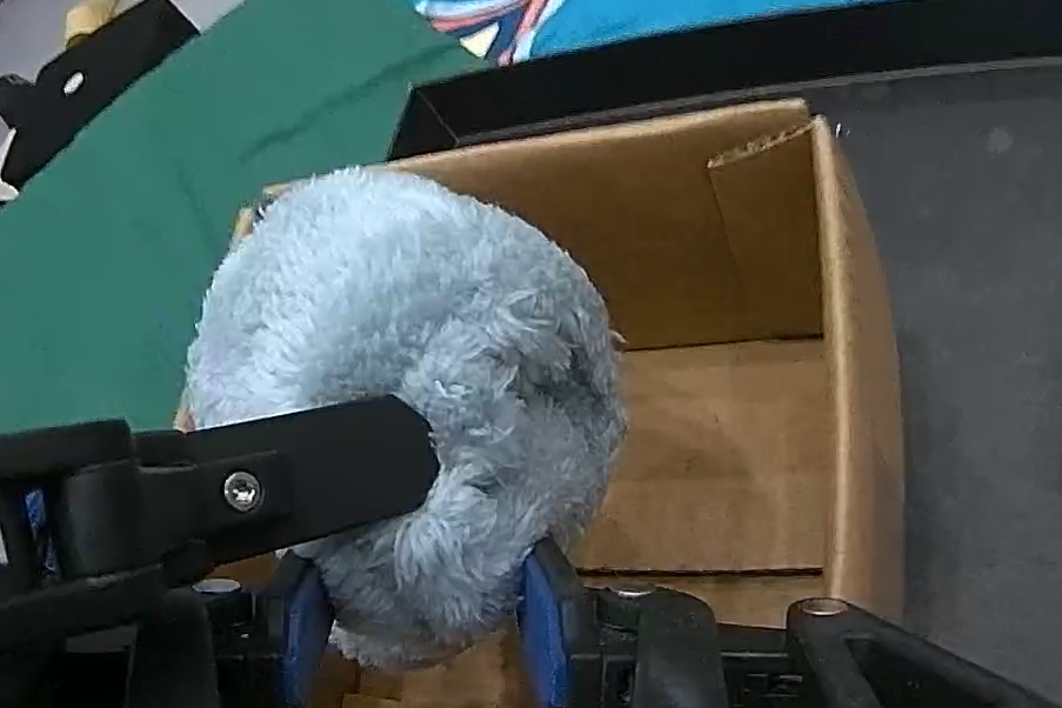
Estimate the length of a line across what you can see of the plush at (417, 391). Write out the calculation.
True span ≈ 6.8 cm
Endpoints: (288, 189), (524, 557)
Apparent span = √((524 - 288)² + (557 - 189)²) = 437 px
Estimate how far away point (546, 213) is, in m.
0.217
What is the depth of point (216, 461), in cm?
9.2
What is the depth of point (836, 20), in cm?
26.0
